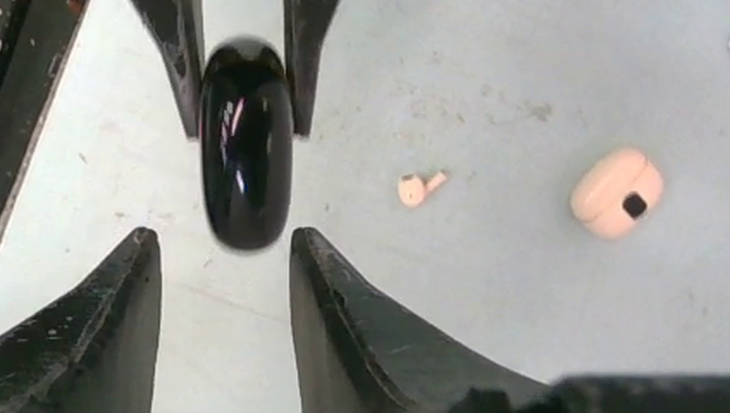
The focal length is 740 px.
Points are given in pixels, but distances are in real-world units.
The point at <377, 64> and the point at <190, 88> are 9.5 inches apart.
The point at <524, 188> and the point at <202, 234> are 7.8 inches apart.
The point at <629, 62> and the point at <331, 121> are 7.3 inches apart.
The camera is separated from the point at <546, 353> by 20.7 inches.
Along the camera's viewing axis, the point at <377, 64> is 16.4 inches out.
The point at <524, 188> sits 18.7 inches from the camera.
